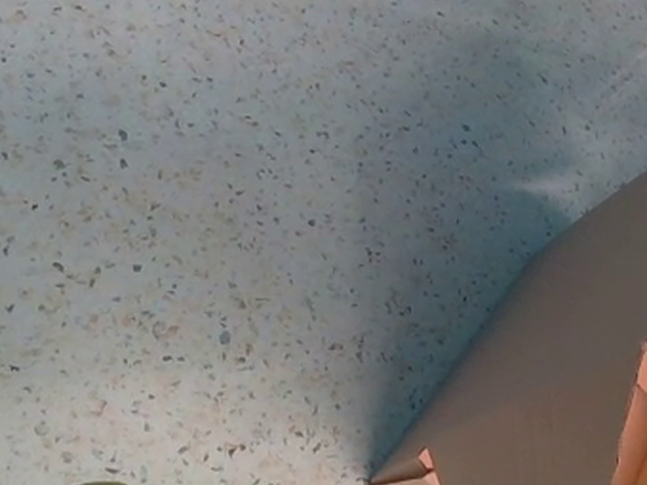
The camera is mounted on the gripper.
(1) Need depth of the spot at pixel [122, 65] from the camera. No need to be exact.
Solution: It's about 29 cm away.
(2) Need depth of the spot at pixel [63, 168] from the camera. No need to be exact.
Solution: It's about 26 cm away.
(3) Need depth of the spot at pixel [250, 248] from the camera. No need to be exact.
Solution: It's about 28 cm away.
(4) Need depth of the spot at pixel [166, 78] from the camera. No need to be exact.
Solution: It's about 30 cm away.
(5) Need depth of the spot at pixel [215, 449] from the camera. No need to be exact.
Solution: It's about 25 cm away.
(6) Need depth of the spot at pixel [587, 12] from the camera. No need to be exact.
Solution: It's about 46 cm away.
